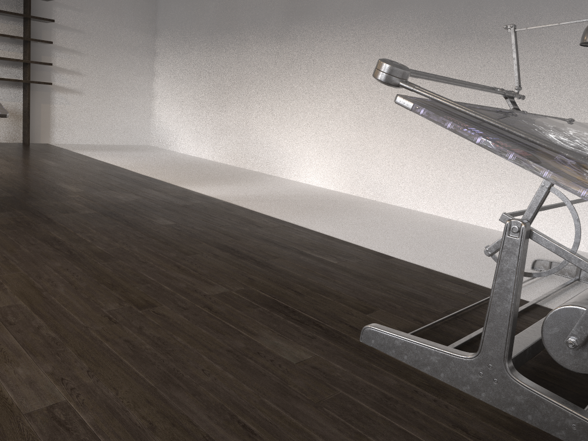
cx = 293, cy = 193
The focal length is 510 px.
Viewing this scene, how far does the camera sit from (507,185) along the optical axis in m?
4.12

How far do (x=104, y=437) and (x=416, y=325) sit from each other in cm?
130

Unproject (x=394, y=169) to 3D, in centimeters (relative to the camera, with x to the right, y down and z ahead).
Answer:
(96, -23, 488)

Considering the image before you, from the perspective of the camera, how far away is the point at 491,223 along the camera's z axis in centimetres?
423

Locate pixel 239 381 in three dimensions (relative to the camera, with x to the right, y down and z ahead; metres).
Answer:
(-0.17, 0.58, 1.56)

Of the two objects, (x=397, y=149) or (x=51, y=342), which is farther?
(x=397, y=149)

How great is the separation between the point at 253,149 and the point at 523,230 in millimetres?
5027

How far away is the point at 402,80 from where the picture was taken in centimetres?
167

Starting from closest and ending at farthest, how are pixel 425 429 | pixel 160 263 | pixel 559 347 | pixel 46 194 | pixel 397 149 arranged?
pixel 425 429 → pixel 559 347 → pixel 160 263 → pixel 46 194 → pixel 397 149

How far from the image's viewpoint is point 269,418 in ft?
4.58

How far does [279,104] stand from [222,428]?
16.1 ft

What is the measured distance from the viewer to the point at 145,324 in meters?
1.88

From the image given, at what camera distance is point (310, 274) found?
262 cm

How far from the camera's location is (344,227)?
3758 mm

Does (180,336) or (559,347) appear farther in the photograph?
(180,336)

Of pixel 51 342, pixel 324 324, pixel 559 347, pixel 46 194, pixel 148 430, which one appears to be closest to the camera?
pixel 148 430

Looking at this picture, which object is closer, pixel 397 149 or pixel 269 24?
pixel 397 149

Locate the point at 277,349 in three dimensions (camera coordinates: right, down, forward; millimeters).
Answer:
(-57, 547, 1782)

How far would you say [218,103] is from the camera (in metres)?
6.76

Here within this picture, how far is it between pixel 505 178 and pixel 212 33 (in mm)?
4350

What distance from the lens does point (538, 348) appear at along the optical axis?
178 centimetres

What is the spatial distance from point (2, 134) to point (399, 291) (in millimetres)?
6054

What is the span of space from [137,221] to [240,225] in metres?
0.68
